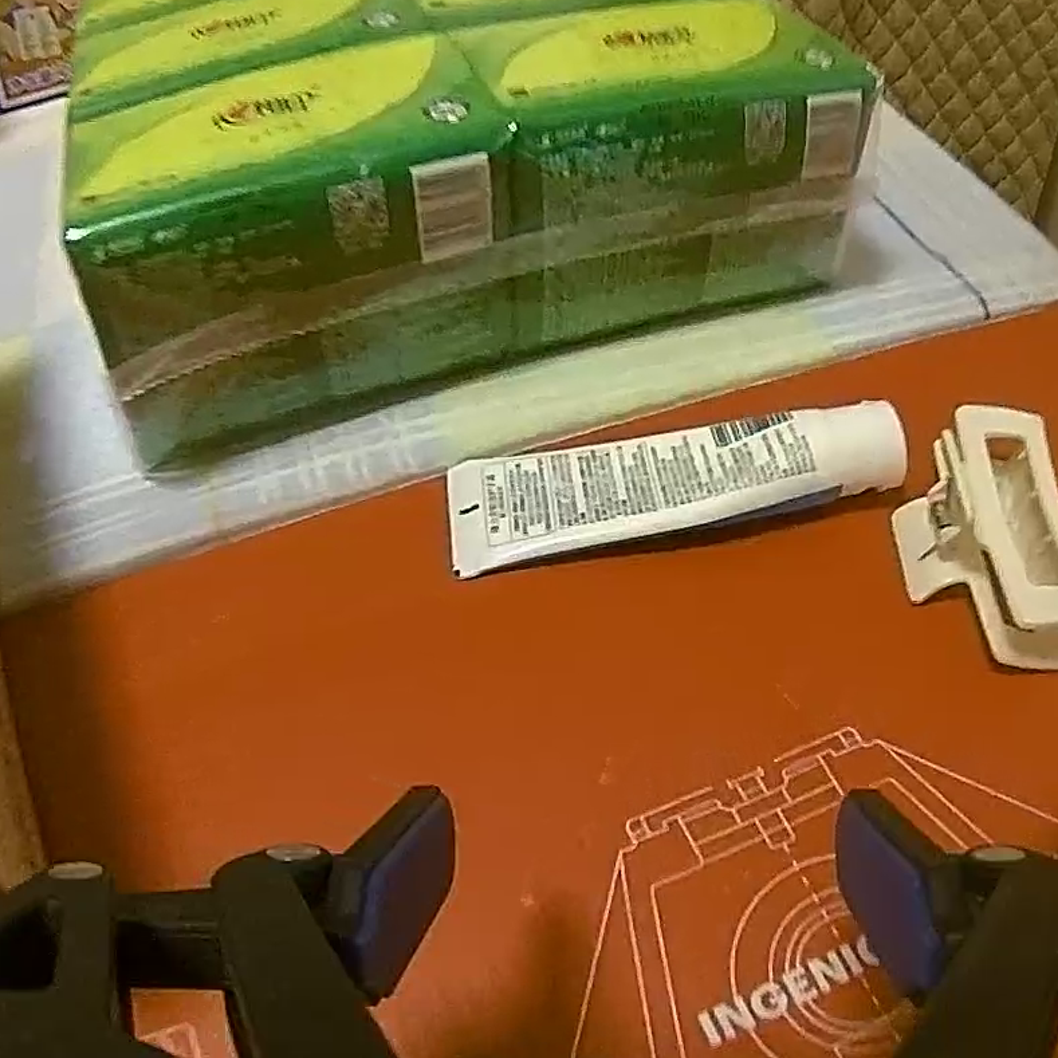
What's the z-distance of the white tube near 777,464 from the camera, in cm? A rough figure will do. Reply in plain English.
The white tube near 777,464 appears at a camera distance of 30 cm.

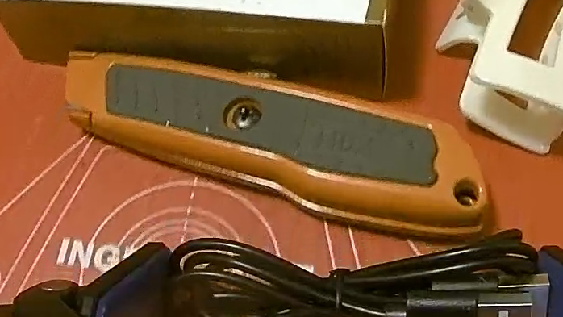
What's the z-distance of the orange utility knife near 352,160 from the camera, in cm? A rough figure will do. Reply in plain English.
The orange utility knife near 352,160 appears at a camera distance of 16 cm.

